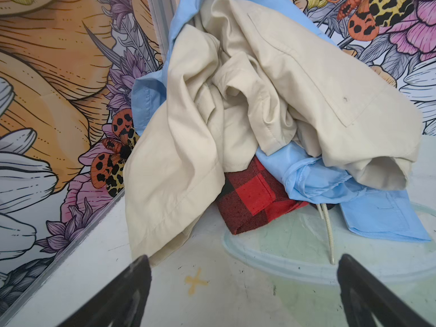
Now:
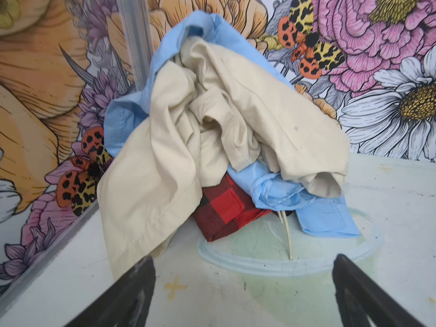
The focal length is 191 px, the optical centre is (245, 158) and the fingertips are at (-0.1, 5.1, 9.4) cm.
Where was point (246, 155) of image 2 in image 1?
[278, 136]
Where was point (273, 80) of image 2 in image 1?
[315, 38]
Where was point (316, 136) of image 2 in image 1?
[373, 109]
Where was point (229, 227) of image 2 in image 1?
[257, 219]
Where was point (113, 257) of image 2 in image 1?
[133, 243]
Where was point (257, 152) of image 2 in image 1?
[292, 132]
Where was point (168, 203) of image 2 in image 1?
[185, 190]
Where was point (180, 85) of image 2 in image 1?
[200, 52]
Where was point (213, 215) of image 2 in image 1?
[239, 204]
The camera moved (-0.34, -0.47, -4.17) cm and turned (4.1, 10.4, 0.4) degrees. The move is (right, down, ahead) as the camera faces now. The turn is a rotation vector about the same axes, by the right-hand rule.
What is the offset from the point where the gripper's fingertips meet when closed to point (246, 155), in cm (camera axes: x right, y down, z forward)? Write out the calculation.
Match in image 1: (278, 136)
Lens distortion: small
With the camera's turn undone = (278, 136) rotated by (-4.1, -10.4, -0.4) degrees = (243, 150)
Shift in y = 150 − 155 = -5 px, too small to triangulate
Estimated depth ≈ 25.1 cm
Right of the camera = (x − centre x) × depth / focal length = (246 − 245) × 25.1 / 191 = 0.1 cm
Down from the camera = (y − centre y) × depth / focal length = (155 − 158) × 25.1 / 191 = -0.4 cm
Offset = (right, down, depth) − fingertips = (0.1, -0.4, 25.1) − (-0.1, 5.1, 9.4) = (0.2, -5.5, 15.7) cm
Would closing now pinch that exact spot? no
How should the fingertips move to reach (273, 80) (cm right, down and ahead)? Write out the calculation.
Match in image 1: (315, 38)
Lens distortion: small
With the camera's turn undone = (315, 38) rotated by (-4.1, -10.4, -0.4) degrees = (275, 61)
Shift in y = 61 − 80 = -19 px
Pixels from centre = 61 − 158 = -97 px
Depth = (focal length × move down − pixels from centre × move ahead) / shift = (191 × (-0.47) − (-97) × (-4.17)) / (-19) = (-89.77 − 404.49) / (-19) = -494.26 / (-19) = 26.0 cm
Right of the camera ≈ 3.8 cm
Down from the camera ≈ -10.0 cm
Offset = (right, down, depth) − fingertips = (3.8, -10.0, 26.0) − (-0.1, 5.1, 9.4) = (3.9, -15.1, 16.6) cm
Would closing now pinch that exact spot? no
